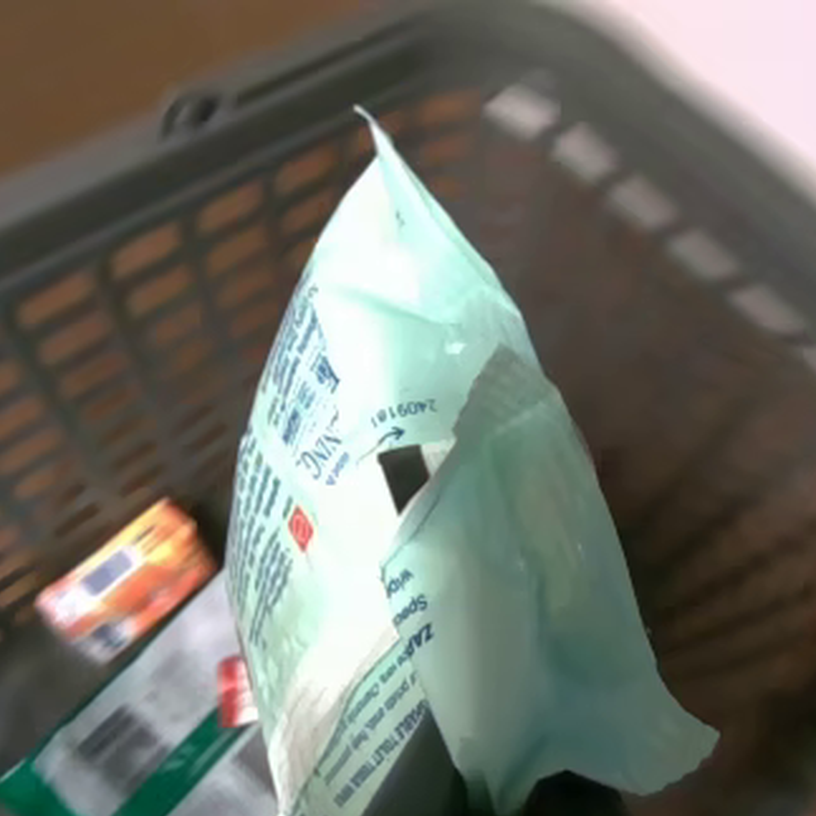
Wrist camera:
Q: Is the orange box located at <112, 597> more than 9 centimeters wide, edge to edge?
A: No.
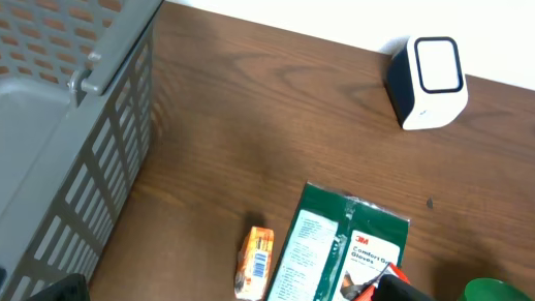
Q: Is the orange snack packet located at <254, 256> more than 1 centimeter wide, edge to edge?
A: Yes.
